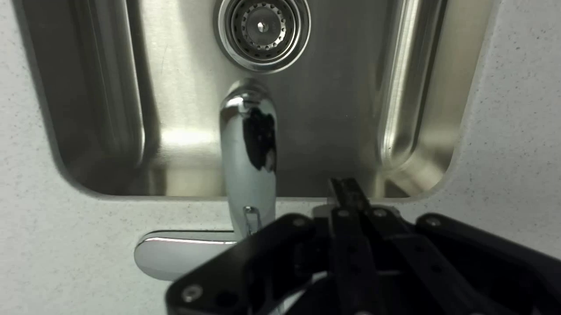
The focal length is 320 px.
Operator: For the spot at (204,87) and the spot at (119,252), whose distance to the camera is larger? Use a full sentence.
Robot: Seen from the camera, of the spot at (204,87) and the spot at (119,252) the further one is the spot at (204,87).
Operator: How much is the distance from the spot at (119,252) to the spot at (497,26)? A rough figure will do. Use a full sentence.
Robot: A string stretched from the spot at (119,252) to the spot at (497,26) would measure 412 mm.
Operator: Estimate how far from the lens the spot at (369,125) is. A rough figure will do. Use a full sentence.
Robot: The depth of the spot at (369,125) is 454 mm.
